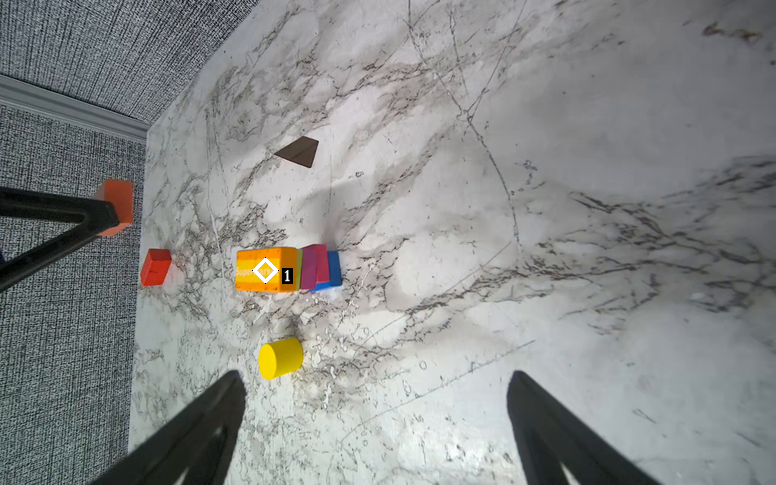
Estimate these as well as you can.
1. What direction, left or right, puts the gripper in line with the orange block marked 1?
The answer is left.
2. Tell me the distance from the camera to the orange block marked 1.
It's roughly 18.6 centimetres from the lens.
